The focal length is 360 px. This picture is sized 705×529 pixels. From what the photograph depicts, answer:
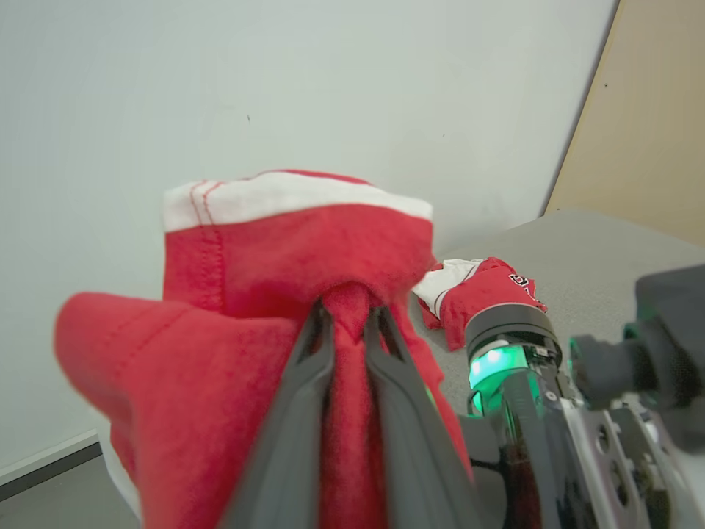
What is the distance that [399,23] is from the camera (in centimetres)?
74.3

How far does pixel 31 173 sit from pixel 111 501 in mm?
564

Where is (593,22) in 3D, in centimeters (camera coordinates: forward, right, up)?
(130.2, 86.2, 86.9)

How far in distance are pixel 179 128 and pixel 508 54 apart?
3.083 ft

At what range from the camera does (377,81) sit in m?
0.769

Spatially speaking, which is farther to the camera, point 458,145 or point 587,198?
point 587,198

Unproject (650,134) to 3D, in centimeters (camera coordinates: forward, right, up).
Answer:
(126.5, 104.0, 45.4)

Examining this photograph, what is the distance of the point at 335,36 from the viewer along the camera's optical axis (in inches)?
26.06

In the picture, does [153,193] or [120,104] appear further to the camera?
[153,193]

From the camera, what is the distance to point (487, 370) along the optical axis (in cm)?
16.5

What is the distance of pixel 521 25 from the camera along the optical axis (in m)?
1.020

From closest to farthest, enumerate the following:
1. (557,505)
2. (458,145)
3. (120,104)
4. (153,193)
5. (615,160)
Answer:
(557,505) < (120,104) < (153,193) < (458,145) < (615,160)

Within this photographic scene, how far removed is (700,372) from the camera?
2.84 inches

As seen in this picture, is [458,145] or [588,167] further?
[588,167]

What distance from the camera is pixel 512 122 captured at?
1.208 m

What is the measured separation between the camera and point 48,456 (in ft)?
1.927

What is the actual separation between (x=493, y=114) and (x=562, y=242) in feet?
1.607

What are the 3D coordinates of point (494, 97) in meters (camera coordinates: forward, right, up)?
(1.079, 0.417, 0.491)

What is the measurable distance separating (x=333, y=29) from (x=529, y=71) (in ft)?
2.596

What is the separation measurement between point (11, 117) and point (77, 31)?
5.19 inches

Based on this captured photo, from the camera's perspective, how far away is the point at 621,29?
124.6 centimetres

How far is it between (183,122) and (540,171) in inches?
56.74

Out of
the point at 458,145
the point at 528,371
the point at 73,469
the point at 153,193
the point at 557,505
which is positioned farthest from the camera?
the point at 458,145
